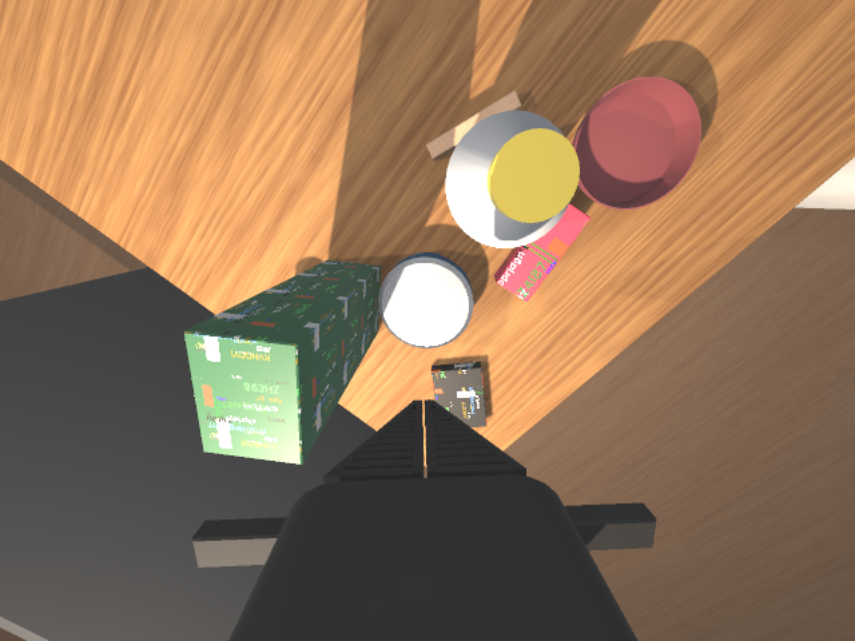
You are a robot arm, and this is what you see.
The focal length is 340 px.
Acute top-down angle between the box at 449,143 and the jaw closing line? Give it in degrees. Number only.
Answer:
27
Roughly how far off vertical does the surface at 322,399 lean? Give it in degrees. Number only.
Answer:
0
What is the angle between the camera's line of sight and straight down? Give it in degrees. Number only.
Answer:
20
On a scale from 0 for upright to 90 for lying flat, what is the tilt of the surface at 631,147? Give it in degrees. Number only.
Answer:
90
